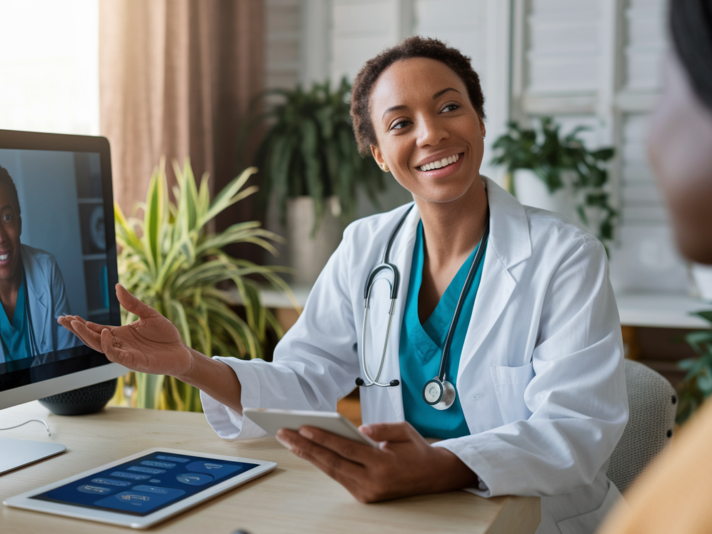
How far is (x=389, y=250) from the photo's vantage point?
1.54 meters

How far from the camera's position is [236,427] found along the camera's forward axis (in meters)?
1.21

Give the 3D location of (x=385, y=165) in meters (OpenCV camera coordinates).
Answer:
(0.06, -0.22, 1.62)

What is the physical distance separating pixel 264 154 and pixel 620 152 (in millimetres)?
1455

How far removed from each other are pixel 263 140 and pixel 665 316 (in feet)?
5.59

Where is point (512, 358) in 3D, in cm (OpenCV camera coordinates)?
(27, 16, 128)

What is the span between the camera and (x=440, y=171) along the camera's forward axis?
1.45m

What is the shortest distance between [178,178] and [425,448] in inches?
75.2

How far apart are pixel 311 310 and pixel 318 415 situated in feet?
2.27

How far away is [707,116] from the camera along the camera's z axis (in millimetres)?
477

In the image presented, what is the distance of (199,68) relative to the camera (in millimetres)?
3036

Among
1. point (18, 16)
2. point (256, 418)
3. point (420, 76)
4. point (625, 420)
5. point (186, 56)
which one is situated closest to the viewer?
point (256, 418)

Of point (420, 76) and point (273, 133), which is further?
point (273, 133)

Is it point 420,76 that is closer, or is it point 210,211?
point 420,76

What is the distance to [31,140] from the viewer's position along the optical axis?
1.11 meters

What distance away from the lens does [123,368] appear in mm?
1289

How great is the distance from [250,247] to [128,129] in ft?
2.89

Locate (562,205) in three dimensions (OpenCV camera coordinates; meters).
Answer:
(0.76, -0.23, 2.77)

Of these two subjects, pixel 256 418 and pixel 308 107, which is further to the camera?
pixel 308 107

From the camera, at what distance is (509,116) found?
3.05 meters

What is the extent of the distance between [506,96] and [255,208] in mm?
1176

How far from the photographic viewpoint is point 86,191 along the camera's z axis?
1.21 m

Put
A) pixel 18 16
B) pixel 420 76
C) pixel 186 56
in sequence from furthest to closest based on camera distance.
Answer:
1. pixel 186 56
2. pixel 18 16
3. pixel 420 76
